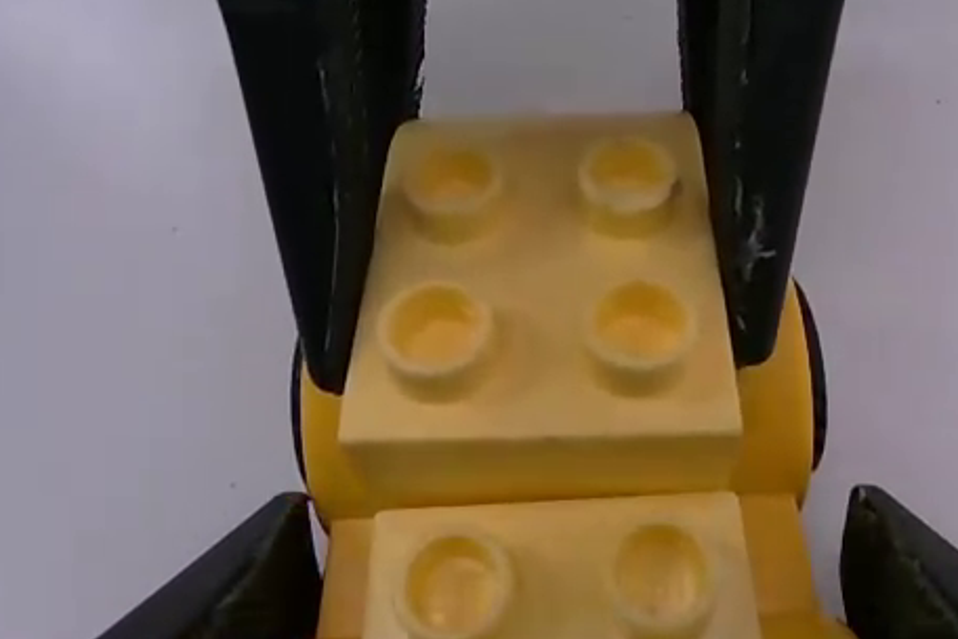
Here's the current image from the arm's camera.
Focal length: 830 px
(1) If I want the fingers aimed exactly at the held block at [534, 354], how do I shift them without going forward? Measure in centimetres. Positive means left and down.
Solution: 0.4, -3.2
